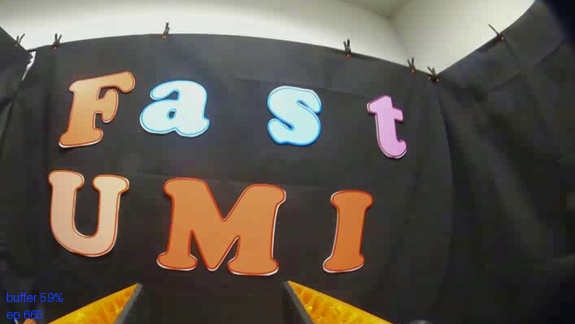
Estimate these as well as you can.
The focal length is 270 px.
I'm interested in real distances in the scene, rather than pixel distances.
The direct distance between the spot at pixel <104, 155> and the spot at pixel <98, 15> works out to 134.7 centimeters.
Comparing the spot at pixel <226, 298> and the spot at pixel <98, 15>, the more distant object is the spot at pixel <98, 15>.
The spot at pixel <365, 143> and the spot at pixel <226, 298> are 74.0 centimeters apart.
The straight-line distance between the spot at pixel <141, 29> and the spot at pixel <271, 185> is 95.2 centimeters.
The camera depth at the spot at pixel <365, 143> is 93.7 centimeters.
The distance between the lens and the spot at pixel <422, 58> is 174.6 centimeters.
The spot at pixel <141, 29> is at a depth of 91.5 centimeters.
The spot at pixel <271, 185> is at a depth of 79.8 centimeters.
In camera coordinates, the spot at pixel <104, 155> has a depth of 69.4 centimeters.
